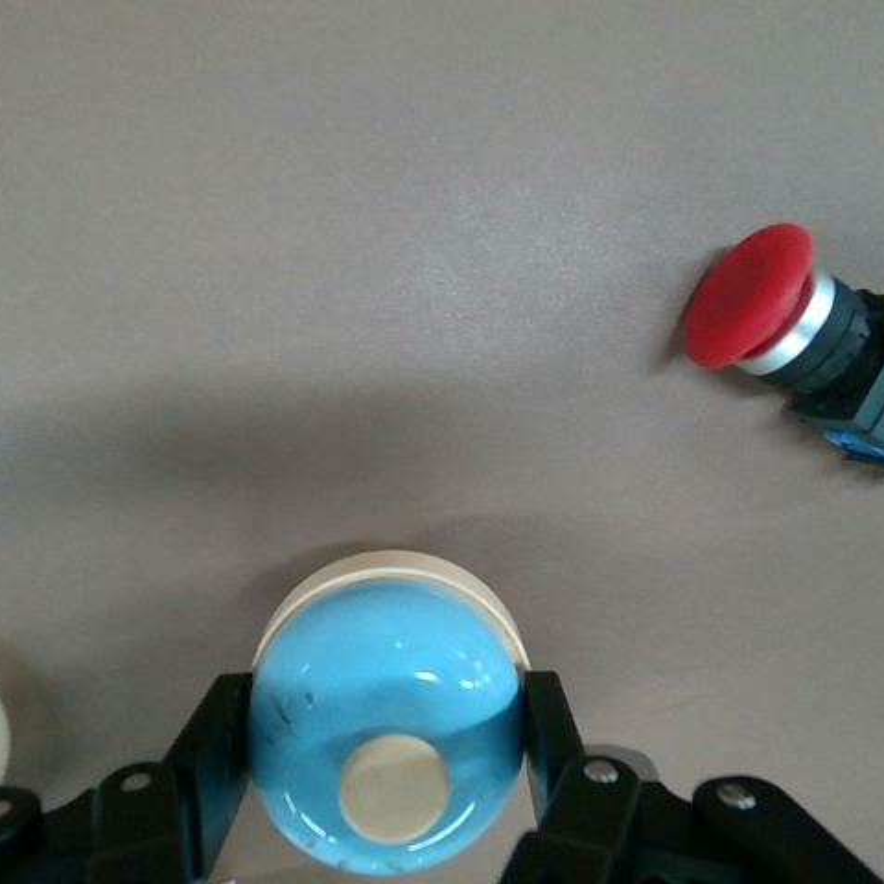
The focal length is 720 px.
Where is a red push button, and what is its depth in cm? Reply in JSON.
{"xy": [842, 360], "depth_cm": 16.1}
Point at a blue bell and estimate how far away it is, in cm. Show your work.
Location: (374, 656)
Endpoints: (249, 703), (522, 722)
Size in the image = √((522 − 249)² + (722 − 703)²) = 274 px
Real size ≈ 5.3 cm
Distance from the camera = focal length × real size / size in the image = 720 × 5.3 / 274 = 13.9 cm
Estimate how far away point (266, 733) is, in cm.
13.3
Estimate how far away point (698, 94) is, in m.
0.18
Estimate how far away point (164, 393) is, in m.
0.18
